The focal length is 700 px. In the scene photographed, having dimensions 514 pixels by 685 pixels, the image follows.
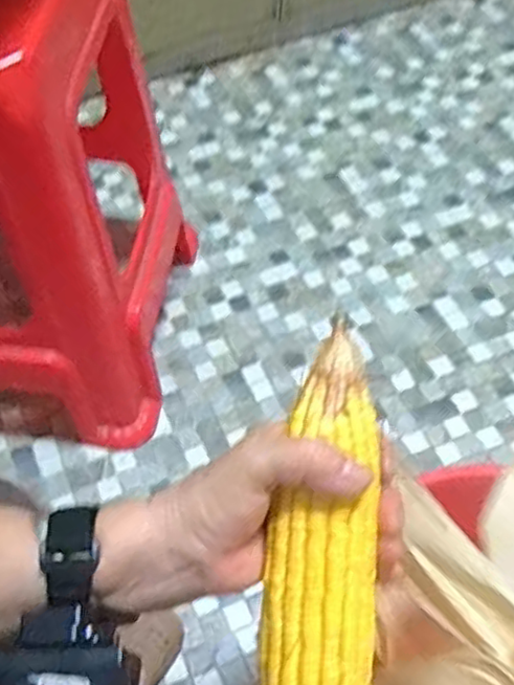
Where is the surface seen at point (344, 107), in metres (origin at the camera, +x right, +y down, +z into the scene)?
(0.137, -0.370, 1.219)

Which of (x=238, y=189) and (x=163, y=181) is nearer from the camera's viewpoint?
(x=163, y=181)

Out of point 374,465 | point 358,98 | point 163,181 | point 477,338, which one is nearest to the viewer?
point 374,465

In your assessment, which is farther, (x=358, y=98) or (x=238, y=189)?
(x=358, y=98)

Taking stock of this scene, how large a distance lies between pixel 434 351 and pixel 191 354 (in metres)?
0.33

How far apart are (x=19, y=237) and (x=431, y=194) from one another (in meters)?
0.67

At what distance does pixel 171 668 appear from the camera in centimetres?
71.6

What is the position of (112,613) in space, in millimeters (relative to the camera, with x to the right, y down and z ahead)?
(-70, 132, 323)

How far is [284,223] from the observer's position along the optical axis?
3.551 feet

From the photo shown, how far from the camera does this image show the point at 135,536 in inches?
12.30

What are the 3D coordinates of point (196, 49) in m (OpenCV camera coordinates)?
(-0.104, -0.467, 1.221)

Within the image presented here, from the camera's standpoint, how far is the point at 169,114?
1187mm

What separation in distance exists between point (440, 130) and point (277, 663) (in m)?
1.03

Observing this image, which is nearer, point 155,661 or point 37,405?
point 155,661

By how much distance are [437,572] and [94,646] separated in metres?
0.21

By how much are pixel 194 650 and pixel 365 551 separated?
49.1cm

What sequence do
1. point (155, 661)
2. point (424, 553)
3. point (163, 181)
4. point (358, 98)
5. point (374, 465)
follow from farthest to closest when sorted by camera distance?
point (358, 98), point (163, 181), point (155, 661), point (424, 553), point (374, 465)

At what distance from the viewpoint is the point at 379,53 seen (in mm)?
1287

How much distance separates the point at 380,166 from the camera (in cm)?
115.1

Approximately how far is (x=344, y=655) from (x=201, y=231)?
0.82 metres

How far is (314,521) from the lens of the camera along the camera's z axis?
0.32 meters

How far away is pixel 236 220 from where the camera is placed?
1.09m

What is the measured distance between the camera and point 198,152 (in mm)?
1157
